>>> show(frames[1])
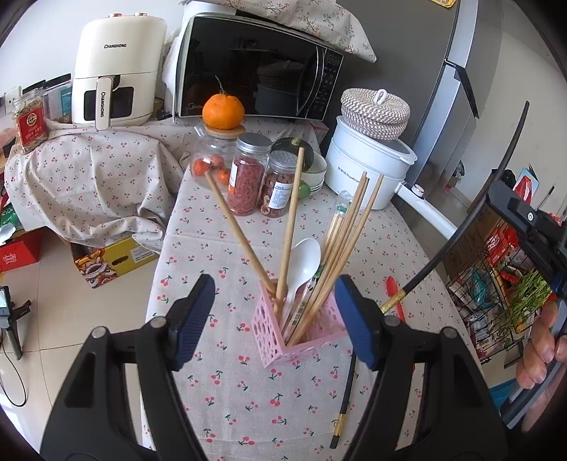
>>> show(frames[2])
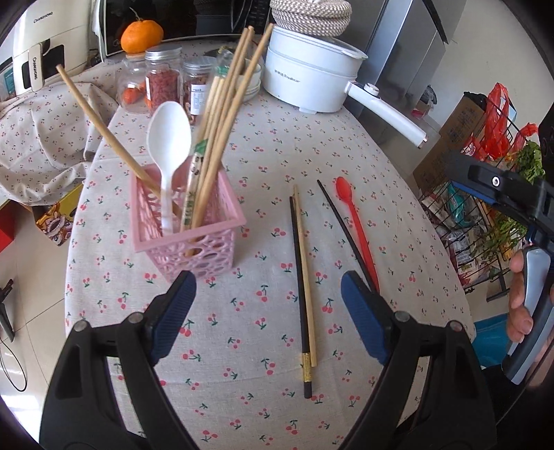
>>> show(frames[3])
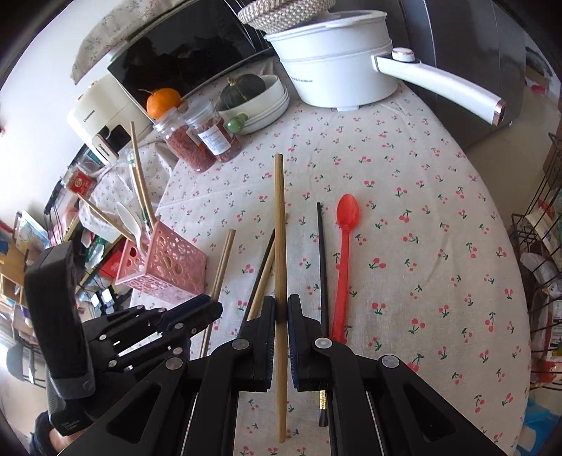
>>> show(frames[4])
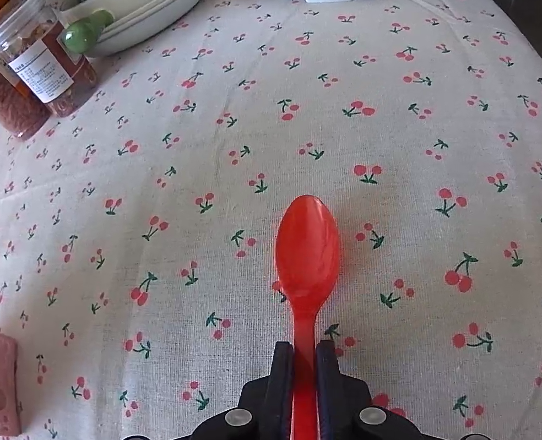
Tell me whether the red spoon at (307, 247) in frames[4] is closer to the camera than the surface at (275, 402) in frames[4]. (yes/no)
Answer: No
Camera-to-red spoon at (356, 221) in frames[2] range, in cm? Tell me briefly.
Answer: Around 28.4cm.
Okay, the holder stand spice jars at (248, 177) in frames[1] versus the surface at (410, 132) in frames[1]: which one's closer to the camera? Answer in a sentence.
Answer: The holder stand spice jars at (248, 177) in frames[1] is closer to the camera.
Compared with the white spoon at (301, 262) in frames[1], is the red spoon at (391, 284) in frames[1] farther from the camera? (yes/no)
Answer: Yes
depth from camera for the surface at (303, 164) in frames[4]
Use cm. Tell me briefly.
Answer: Estimated at 17.2cm.
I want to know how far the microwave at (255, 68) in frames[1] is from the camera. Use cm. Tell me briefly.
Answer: That's 42.2cm.
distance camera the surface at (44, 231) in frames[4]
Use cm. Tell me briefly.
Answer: That's 20.5cm.
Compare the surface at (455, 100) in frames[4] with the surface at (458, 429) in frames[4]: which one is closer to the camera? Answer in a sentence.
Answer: The surface at (458, 429) in frames[4] is closer to the camera.
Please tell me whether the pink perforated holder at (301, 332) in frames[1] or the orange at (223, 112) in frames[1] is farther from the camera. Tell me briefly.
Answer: The orange is further away.
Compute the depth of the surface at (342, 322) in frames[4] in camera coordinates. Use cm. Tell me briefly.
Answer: It's roughly 13.0cm from the lens.
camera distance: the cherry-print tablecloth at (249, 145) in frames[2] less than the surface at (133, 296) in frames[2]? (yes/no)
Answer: No
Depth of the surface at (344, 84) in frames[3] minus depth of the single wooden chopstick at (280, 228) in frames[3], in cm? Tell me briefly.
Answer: It's 13.7cm farther away.
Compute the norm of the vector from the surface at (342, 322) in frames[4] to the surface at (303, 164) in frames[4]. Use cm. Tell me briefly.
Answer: They're about 8.2cm apart.
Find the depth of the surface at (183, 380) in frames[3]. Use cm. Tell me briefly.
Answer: It's about 6.0cm away.
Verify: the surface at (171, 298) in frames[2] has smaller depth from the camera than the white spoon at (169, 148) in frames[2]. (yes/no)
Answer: Yes
